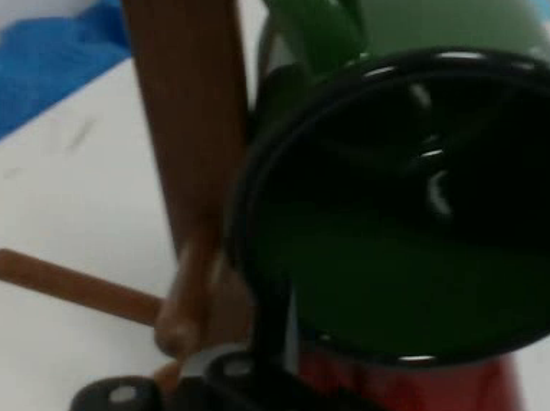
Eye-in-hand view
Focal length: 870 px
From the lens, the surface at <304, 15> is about 0.165 meters away.
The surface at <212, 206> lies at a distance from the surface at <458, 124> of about 0.072 meters.
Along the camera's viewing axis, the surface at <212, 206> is 0.213 meters out.
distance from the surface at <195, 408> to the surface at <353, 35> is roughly 0.076 meters
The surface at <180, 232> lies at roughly 0.218 meters from the camera.
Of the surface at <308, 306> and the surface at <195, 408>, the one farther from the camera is the surface at <308, 306>.
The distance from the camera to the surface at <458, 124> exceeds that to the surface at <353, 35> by 0.067 meters.
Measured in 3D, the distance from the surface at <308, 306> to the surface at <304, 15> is 0.074 meters.
